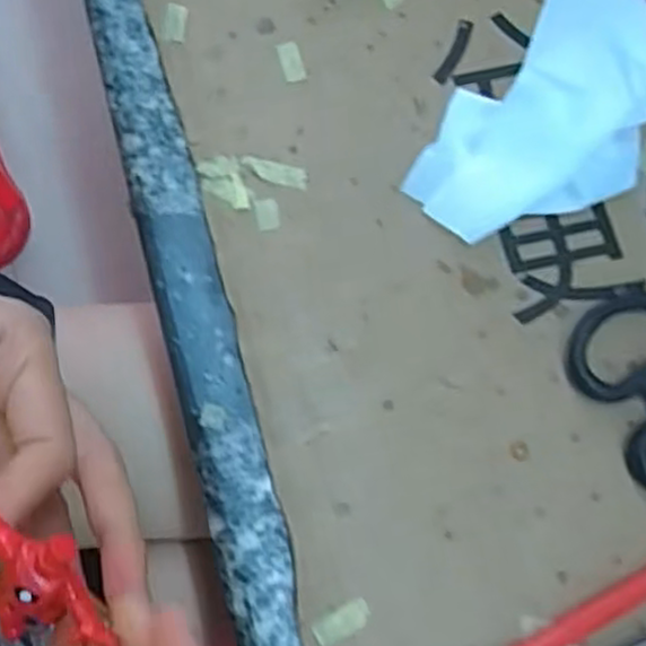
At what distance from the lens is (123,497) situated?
23.8 centimetres

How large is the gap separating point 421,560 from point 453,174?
131mm

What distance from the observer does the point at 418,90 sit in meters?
0.306

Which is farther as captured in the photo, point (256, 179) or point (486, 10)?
point (486, 10)

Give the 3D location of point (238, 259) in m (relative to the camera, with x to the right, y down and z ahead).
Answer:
(-0.031, -0.023, 0.285)

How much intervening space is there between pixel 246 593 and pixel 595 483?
0.121m

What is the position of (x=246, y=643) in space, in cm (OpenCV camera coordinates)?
(-2.6, 10.1, 27.2)

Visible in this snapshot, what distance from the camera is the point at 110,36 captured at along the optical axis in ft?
0.984

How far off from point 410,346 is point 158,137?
0.388 ft

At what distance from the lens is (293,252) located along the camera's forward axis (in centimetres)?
28.9

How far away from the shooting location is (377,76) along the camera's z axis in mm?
306

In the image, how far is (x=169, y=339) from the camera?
0.284 metres

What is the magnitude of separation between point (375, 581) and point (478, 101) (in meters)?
0.171

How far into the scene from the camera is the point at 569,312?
302 mm

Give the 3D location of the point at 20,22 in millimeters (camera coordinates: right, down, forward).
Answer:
(-465, -463, 1171)

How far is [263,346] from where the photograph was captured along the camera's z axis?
28.2cm

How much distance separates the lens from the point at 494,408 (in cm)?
29.1

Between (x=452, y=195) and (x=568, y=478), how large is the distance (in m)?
0.102

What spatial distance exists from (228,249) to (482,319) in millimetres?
91
